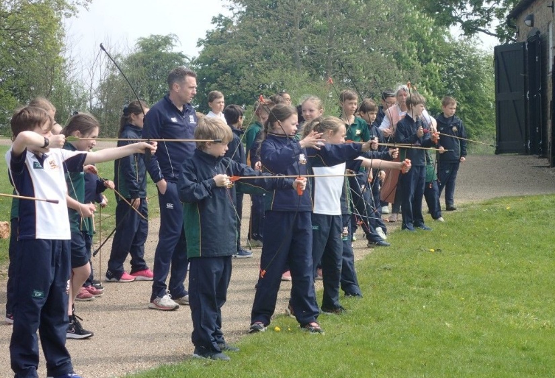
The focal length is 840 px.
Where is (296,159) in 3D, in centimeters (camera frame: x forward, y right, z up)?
(676, 15, 24)

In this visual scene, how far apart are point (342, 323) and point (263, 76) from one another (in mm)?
32558

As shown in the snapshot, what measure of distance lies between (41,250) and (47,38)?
29.4 metres

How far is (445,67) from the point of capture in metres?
54.6

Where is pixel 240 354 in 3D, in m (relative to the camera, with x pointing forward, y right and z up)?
(6.09, -0.27, -1.20)

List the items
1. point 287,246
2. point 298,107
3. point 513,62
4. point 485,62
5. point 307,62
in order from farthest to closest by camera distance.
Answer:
point 485,62
point 307,62
point 513,62
point 298,107
point 287,246

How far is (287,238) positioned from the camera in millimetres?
6727

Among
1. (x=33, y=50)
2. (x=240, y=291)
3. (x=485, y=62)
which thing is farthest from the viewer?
(x=485, y=62)

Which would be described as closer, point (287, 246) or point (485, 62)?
point (287, 246)

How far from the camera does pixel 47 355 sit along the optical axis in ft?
17.8

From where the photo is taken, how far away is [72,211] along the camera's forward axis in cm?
695

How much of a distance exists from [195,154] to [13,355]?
6.45ft

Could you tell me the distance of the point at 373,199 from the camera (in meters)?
12.3

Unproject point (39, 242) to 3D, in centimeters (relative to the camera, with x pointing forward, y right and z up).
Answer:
(529, -149, -33)

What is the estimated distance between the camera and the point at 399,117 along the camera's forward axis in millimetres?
12805

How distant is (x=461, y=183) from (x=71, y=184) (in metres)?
14.7

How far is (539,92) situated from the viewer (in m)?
23.6

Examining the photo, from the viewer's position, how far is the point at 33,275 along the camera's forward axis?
5250mm

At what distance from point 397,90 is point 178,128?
19.9 feet

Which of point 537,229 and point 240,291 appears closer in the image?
point 240,291

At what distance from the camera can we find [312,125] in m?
7.28

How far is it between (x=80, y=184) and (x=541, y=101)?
19151 mm

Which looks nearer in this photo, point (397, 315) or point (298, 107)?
point (397, 315)
